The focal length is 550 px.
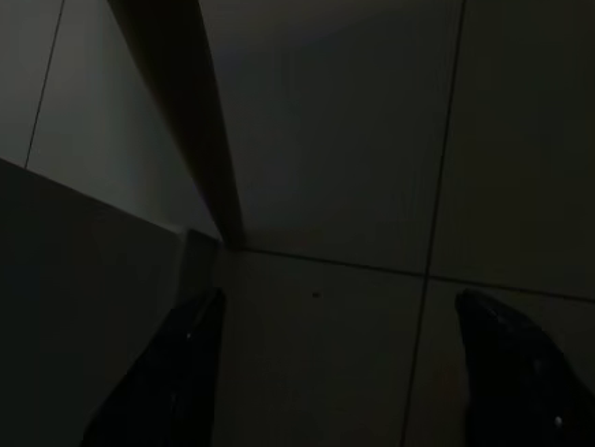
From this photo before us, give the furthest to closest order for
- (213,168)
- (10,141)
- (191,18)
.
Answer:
(10,141), (213,168), (191,18)

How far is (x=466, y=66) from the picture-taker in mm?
676

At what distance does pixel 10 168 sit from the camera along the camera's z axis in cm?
34.3

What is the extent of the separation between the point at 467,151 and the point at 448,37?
0.493 ft

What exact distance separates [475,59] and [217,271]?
0.411 m

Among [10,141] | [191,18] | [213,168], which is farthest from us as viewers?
[10,141]

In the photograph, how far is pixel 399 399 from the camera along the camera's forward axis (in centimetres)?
61.3

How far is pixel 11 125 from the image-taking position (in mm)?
808

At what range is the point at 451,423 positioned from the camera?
59.9cm

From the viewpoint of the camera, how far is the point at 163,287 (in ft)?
1.885

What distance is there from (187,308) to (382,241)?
0.566 m

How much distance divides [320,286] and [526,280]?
23.5 cm

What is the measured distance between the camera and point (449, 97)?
670mm

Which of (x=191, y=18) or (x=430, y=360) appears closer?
(x=191, y=18)

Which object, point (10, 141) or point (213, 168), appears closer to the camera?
point (213, 168)

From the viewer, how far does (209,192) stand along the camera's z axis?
1.679 ft

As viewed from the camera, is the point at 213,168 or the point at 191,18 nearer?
the point at 191,18

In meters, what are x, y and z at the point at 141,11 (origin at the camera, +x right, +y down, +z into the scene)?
(-0.077, -0.105, 0.275)

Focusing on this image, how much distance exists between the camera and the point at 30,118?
80.2cm

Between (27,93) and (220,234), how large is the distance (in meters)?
0.405

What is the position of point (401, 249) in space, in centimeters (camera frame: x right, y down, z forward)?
(12.3, 3.1, 64.3)

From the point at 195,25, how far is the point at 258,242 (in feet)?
1.282

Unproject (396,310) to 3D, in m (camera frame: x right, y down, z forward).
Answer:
(0.115, 0.102, 0.632)
